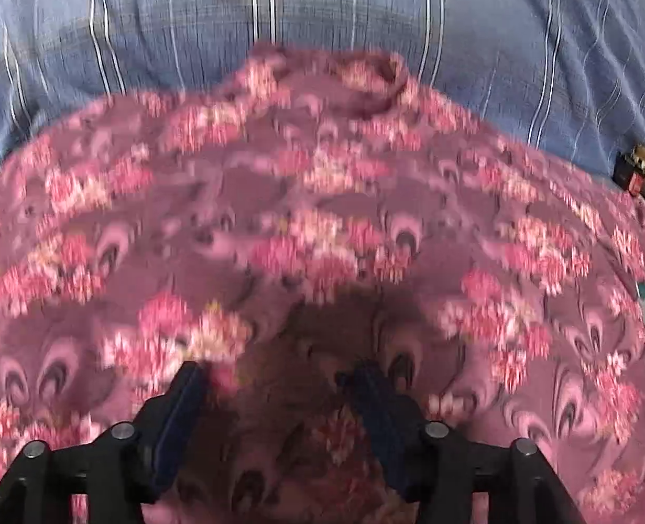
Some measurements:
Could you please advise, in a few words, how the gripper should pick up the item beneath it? Pinch a fold gently and lift slowly.
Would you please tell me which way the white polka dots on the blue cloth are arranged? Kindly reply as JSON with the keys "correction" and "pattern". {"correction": "The blue cloth does not have polka dots.", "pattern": "white and dark lines"}
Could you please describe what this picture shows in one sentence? A two-fingered gripper is held over a purplish-pink floral fabric item lying on a blue cloth with white stripes.
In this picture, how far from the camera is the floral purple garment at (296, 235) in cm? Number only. 14.6
